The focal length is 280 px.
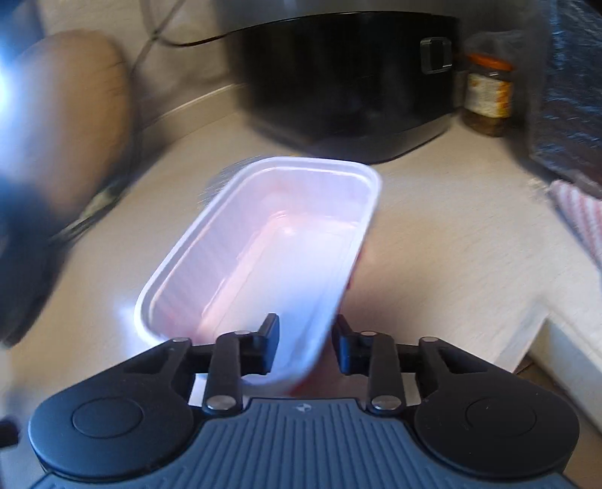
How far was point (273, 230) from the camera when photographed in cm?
22.0

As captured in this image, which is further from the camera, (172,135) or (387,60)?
(172,135)

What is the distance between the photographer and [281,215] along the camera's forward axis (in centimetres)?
22.1

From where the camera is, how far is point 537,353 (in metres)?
0.17

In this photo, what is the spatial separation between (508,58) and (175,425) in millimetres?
522

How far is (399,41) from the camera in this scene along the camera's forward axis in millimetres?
196

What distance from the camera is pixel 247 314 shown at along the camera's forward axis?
0.18 metres

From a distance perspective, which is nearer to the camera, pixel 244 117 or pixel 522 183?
pixel 522 183

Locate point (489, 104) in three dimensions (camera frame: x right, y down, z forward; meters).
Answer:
(0.256, -0.208, 0.286)

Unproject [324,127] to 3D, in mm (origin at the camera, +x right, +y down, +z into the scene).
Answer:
(21, -137, 282)

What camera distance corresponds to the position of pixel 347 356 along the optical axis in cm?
9.2

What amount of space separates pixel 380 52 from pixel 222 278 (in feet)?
0.79

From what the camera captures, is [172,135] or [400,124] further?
[172,135]

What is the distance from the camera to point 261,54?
261 mm

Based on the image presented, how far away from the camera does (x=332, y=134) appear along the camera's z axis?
0.28 metres

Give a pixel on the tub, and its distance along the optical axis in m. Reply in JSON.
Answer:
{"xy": [270, 240], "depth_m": 0.214}

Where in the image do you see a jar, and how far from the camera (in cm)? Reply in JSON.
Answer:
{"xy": [488, 93], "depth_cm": 27.6}

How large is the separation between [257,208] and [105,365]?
194 millimetres

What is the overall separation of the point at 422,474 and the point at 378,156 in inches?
11.93
